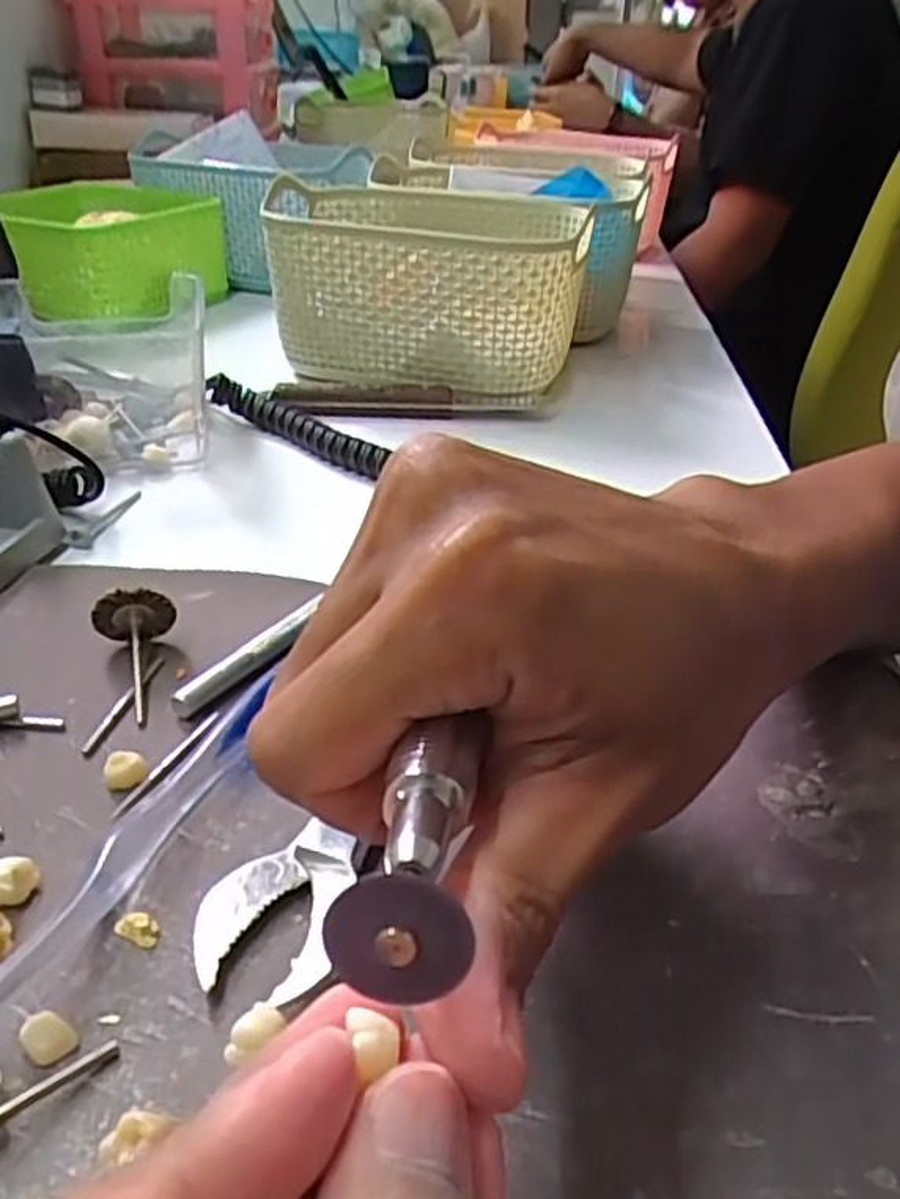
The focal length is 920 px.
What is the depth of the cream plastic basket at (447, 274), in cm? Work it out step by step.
Edges: (267, 265), (581, 295)
Actual size across the line of sight ~ 17.5 cm
Size in the image = sqrt((581 - 267)**2 + (295 - 265)**2) = 315 px
Depth = focal length * actual size / size in the image = 920 * 17.5 / 315 = 51.1 cm
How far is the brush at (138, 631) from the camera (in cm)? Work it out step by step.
Edges: (93, 607), (146, 725)
Actual size across the line of sight ~ 3.8 cm
Size in the image = sqrt((146 - 93)**2 + (725 - 607)**2) = 129 px
Depth = focal length * actual size / size in the image = 920 * 3.8 / 129 = 27.1 cm
